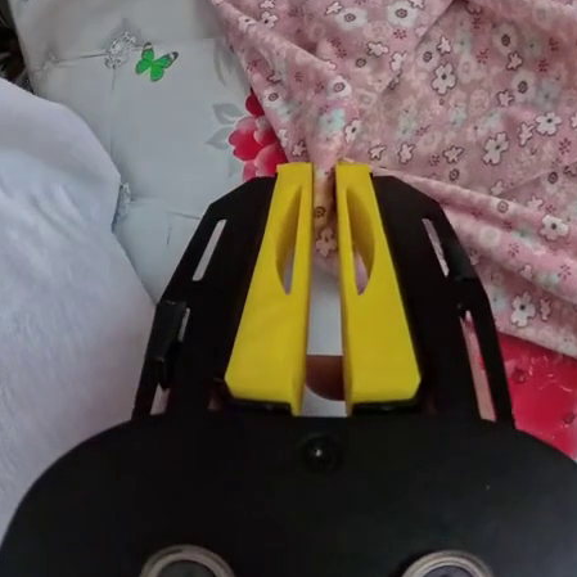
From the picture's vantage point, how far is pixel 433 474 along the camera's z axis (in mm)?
50

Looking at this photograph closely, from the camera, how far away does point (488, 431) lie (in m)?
0.053

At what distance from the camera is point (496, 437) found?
0.052m

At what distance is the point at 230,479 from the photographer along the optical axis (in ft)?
0.172

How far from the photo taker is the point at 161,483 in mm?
52

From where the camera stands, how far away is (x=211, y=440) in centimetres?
5.7

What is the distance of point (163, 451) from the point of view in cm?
5.6

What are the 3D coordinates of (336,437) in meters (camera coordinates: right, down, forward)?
(0.007, 0.024, 0.056)

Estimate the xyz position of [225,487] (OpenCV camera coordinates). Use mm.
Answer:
(-9, 30, 52)

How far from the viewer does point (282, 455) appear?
0.179ft

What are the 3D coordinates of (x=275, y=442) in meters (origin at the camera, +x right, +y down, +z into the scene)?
(-0.002, 0.024, 0.056)

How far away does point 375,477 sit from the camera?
5.1cm
